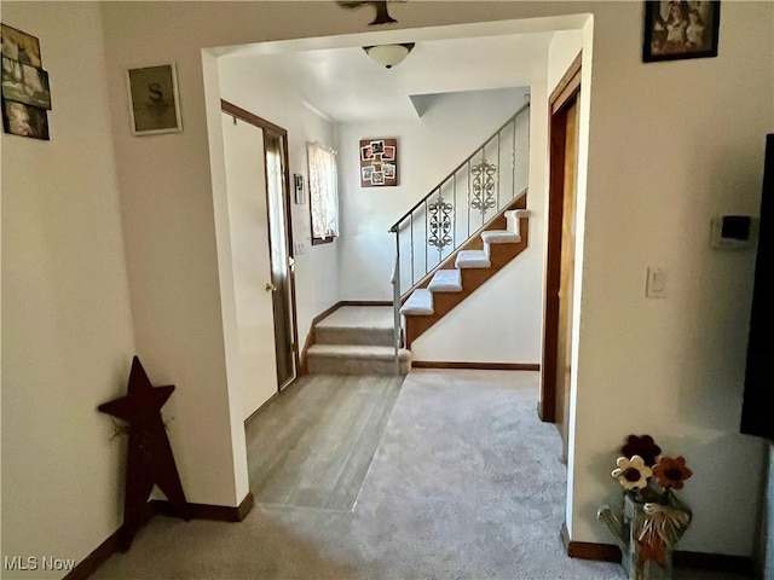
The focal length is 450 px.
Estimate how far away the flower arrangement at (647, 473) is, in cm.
166.6
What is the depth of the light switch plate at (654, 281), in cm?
162.9
